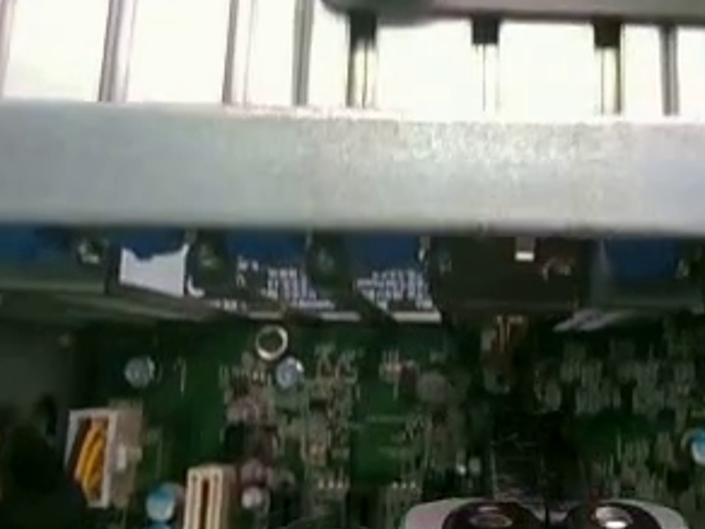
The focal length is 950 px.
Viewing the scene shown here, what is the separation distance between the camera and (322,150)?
0.13 m

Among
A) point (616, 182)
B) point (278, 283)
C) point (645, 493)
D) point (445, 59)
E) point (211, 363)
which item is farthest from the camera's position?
point (445, 59)

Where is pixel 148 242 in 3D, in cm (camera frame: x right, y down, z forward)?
(-3.3, -0.4, 16.2)

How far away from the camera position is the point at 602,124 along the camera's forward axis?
122 mm

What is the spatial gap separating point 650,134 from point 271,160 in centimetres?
5.0

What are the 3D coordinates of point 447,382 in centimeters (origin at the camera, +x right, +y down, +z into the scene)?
(2.7, 3.3, 27.0)

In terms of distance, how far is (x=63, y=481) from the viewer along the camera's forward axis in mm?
240

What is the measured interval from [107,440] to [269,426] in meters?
0.04

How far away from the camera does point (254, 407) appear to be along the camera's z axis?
0.902ft

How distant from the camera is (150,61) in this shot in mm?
313

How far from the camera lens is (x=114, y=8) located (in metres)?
0.32

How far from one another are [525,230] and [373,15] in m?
0.20

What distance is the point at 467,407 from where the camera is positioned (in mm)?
269

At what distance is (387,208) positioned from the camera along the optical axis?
0.408ft

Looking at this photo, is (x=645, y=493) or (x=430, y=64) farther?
(x=430, y=64)

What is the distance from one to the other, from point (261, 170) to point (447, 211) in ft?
0.08

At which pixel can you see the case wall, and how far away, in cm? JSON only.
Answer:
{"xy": [443, 165], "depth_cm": 12.4}
